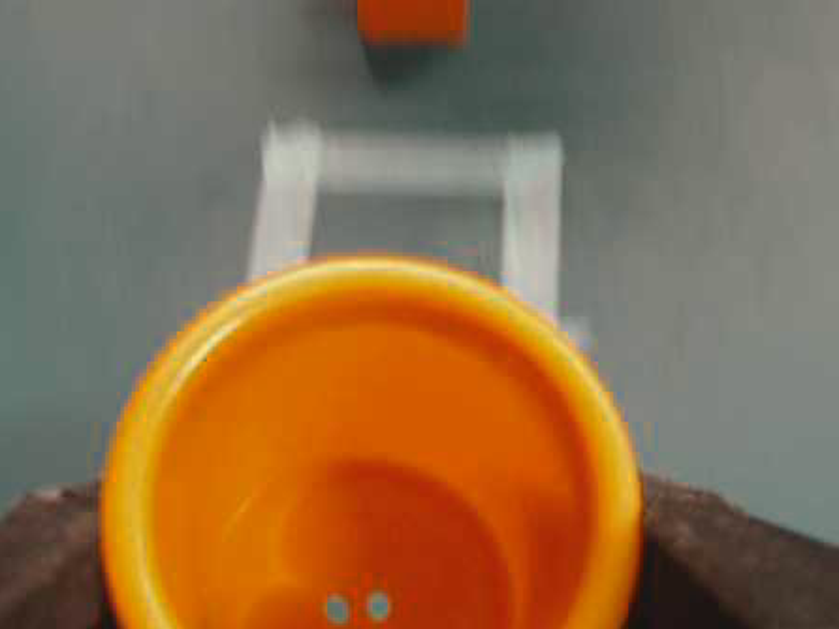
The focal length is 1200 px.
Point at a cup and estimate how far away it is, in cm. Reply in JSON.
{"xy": [371, 520], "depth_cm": 15.8}
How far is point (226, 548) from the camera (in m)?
0.153
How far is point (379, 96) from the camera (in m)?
0.260
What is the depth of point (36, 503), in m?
0.124
